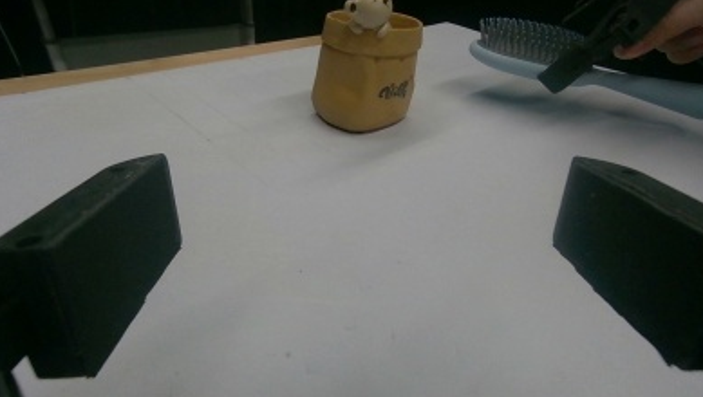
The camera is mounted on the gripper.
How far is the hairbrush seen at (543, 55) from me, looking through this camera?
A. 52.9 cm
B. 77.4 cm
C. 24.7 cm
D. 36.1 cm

D. 36.1 cm

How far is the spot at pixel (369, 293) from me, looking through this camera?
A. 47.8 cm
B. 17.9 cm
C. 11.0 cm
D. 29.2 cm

B. 17.9 cm

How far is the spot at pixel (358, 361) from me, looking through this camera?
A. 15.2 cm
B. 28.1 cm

A. 15.2 cm

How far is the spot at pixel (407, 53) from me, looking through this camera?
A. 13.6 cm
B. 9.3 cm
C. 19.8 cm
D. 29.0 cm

D. 29.0 cm

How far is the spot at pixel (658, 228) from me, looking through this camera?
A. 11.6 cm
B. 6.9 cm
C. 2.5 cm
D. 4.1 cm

B. 6.9 cm

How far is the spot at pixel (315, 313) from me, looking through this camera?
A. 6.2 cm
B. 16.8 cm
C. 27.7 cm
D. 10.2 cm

B. 16.8 cm

